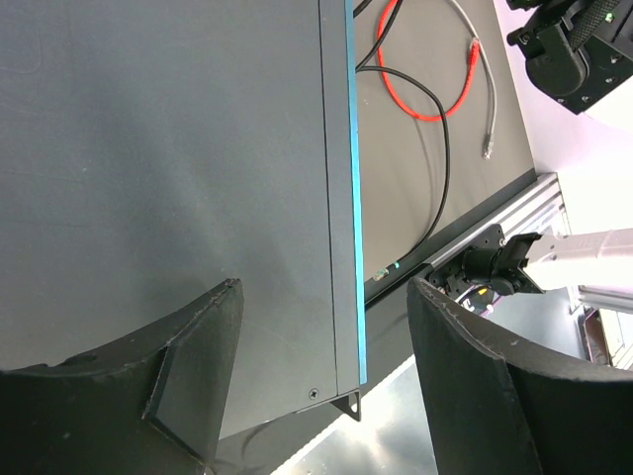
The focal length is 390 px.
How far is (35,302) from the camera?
131 millimetres

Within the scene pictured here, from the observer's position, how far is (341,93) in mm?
192

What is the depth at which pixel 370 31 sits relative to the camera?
56.1cm

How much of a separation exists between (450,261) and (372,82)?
0.318 m

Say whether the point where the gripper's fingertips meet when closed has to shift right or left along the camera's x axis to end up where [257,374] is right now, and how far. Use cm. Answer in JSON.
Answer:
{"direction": "left", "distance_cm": 3.0}

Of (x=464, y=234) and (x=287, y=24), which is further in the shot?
(x=464, y=234)

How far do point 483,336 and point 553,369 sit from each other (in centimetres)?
2.3

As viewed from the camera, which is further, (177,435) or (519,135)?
(519,135)

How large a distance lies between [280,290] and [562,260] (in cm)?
45.9

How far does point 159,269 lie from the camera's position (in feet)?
0.497

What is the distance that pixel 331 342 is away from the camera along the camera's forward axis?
197 millimetres

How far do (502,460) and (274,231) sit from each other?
0.417 feet

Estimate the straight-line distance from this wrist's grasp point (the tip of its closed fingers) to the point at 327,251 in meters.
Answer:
0.046

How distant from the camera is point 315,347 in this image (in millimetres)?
192

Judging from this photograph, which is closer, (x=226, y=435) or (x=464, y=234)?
(x=226, y=435)

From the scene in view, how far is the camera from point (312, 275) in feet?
0.620

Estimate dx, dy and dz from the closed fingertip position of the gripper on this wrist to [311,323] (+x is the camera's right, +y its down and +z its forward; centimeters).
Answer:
(-0.6, 2.3, 4.1)

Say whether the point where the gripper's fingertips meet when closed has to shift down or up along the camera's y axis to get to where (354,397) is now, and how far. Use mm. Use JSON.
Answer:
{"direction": "down", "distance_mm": 69}

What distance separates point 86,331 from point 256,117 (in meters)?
0.108

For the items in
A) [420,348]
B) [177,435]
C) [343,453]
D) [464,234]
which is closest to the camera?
[177,435]

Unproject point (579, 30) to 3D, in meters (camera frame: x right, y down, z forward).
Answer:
(0.172, -0.139, 0.256)

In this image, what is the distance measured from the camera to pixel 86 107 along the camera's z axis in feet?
0.445

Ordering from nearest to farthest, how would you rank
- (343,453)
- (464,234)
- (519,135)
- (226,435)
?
1. (226,435)
2. (343,453)
3. (464,234)
4. (519,135)

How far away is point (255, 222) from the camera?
0.565 ft

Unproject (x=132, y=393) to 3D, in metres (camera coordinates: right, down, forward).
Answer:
(-0.032, 0.026, 0.065)

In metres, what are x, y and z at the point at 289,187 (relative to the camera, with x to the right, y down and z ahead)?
(-0.015, -0.023, 0.180)

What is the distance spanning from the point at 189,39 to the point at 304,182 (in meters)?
0.076
